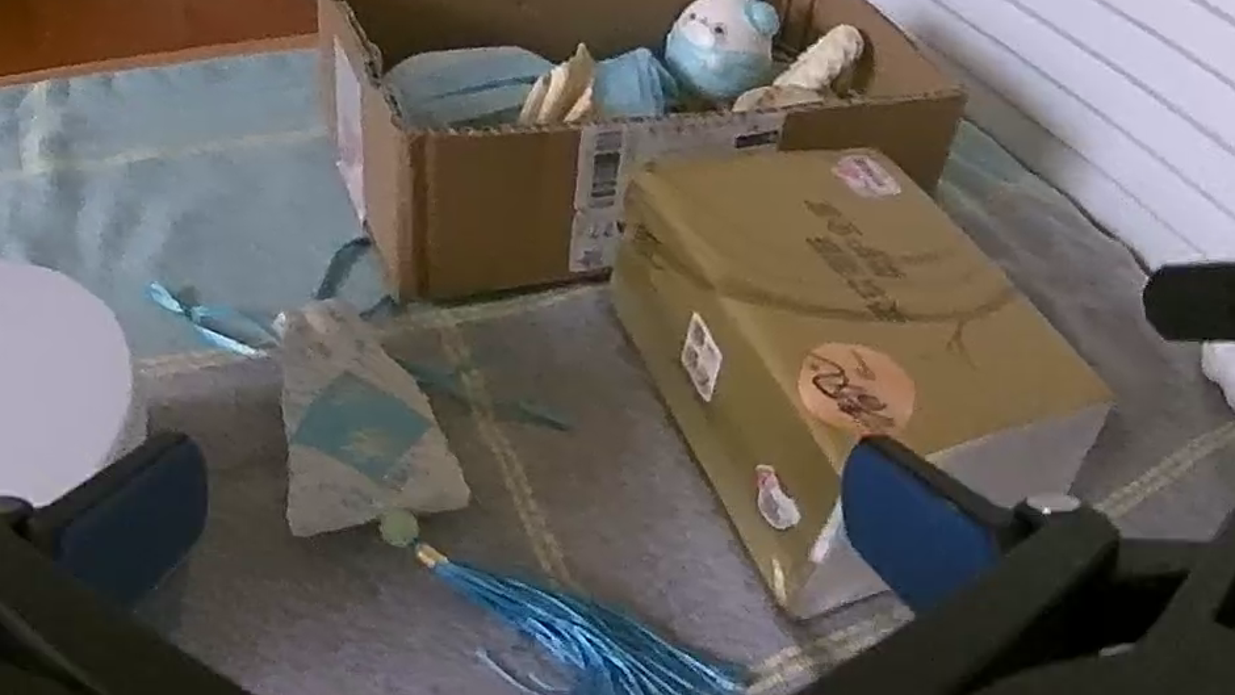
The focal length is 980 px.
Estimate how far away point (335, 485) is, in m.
0.241
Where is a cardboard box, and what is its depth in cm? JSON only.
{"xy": [802, 304], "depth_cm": 24.7}
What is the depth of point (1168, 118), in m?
0.373
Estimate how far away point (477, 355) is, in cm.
30.9
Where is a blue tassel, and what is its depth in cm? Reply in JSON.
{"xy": [619, 665], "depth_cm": 21.9}
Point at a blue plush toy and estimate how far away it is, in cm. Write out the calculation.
Pixel: (721, 37)
Edge pixels: (672, 74), (778, 16)
Apparent span = √((778 − 672)² + (74 − 16)²) = 121 px
Actual span ≈ 5.3 cm
Depth = focal length × actual span ÷ apparent span = 980 × 5.3 ÷ 121 = 42.9 cm
